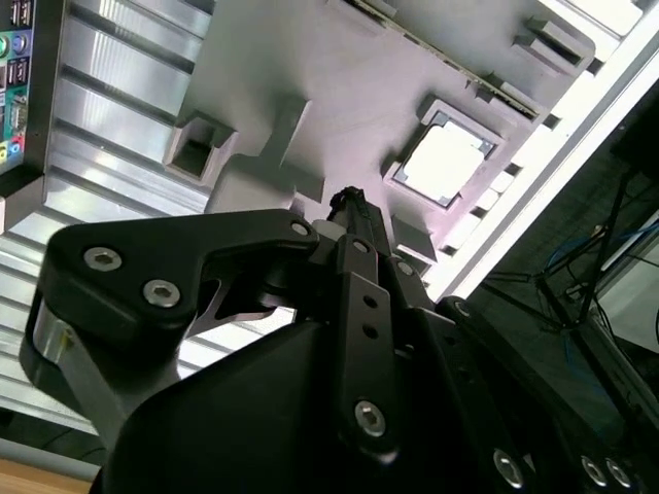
The direct distance between the point at (233, 428) and the cpu at (446, 165) works out to 9.7 inches.
From the camera's viewpoint, the farther of the plate at (308, 61) and the point at (395, 293) is the plate at (308, 61).
The range offset of the point at (308, 317) beyond the point at (233, 428) is 2.0 inches.
The point at (142, 86) and the point at (397, 407) differ in depth, and the closer of them is the point at (397, 407).
